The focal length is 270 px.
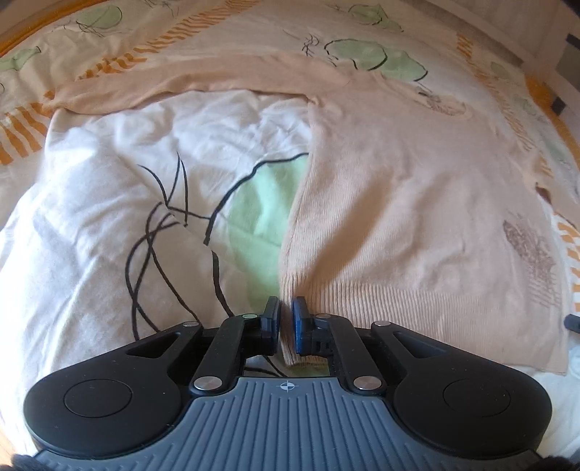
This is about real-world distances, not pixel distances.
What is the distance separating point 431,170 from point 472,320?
0.550 ft

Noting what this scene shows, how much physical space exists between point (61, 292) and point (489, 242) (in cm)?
33.1

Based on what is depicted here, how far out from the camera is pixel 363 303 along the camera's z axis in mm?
168

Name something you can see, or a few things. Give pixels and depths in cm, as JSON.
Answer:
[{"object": "sweater", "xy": [417, 203], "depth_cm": 22.8}]

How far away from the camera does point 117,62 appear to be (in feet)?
1.06

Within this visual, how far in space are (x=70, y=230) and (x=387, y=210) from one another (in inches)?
8.86

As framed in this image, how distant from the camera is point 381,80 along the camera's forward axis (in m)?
0.38

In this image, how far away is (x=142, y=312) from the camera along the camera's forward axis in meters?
0.10

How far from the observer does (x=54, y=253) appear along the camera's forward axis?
90 millimetres

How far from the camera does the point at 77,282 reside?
8.5 cm

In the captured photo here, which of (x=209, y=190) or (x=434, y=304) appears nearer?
(x=434, y=304)

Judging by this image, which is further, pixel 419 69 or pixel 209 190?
pixel 419 69

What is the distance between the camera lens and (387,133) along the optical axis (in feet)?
0.95

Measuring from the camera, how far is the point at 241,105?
28.1cm

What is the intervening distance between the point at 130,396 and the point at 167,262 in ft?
0.28

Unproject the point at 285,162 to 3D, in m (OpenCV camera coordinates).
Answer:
(-0.001, -0.072, 0.236)

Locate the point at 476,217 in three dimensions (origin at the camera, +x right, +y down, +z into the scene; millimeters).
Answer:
(201, -26, 234)

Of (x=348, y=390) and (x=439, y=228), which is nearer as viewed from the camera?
(x=348, y=390)
